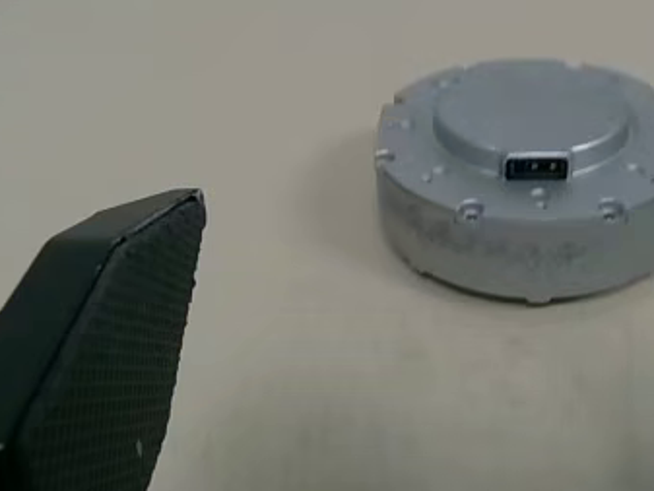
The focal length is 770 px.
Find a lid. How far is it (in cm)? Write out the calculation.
Pixel: (532, 113)
Endpoints: (433, 114), (631, 119)
Apparent span = √((631 − 433)² + (119 − 114)²) = 198 px
True span ≈ 5.0 cm
Depth = focal length × true span / apparent span = 770 × 5.0 / 198 = 19.4 cm
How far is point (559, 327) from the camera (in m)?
0.186
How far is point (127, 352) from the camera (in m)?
0.073
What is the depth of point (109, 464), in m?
0.068
